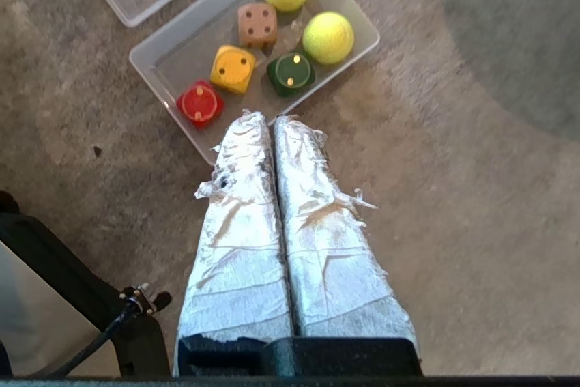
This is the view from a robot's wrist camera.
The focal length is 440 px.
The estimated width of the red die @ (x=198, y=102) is 50 mm.
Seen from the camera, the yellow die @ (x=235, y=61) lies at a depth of 566 mm.
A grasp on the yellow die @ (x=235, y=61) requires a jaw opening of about 51 mm.
